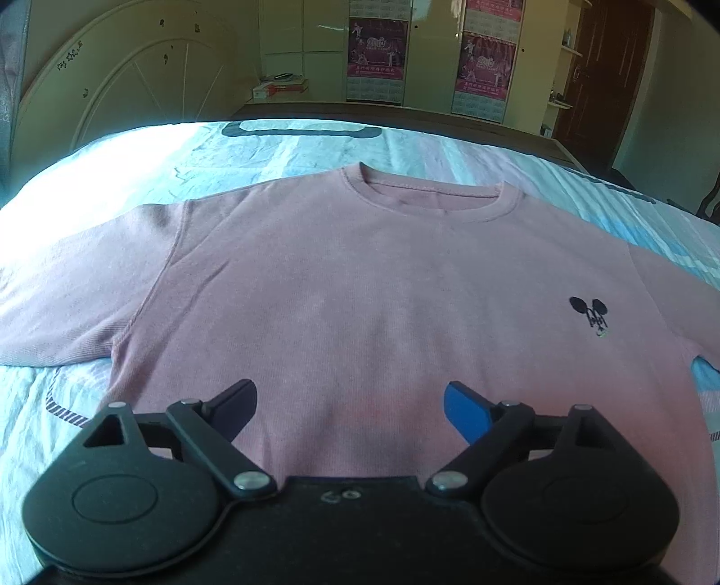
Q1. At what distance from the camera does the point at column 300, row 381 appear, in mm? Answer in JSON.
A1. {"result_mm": 202}

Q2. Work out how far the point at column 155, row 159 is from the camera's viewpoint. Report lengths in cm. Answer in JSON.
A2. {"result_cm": 40.5}

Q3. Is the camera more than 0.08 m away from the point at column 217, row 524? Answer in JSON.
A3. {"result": false}

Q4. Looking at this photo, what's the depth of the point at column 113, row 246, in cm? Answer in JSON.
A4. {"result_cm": 28.1}

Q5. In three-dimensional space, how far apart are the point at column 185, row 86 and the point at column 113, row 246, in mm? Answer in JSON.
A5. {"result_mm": 1283}

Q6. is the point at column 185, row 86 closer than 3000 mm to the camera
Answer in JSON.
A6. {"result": true}

